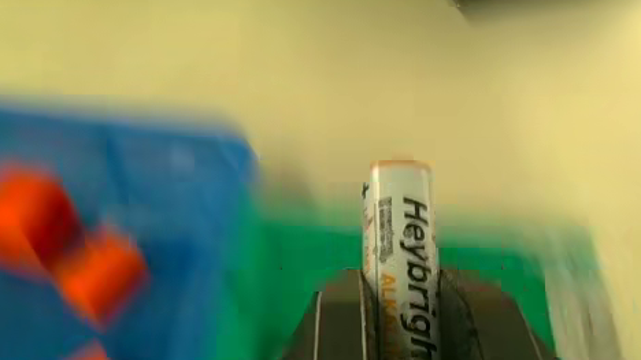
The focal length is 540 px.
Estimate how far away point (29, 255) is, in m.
0.22
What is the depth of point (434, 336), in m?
0.08
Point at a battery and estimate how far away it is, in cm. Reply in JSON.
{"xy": [403, 279], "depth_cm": 8.7}
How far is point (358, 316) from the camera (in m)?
0.07
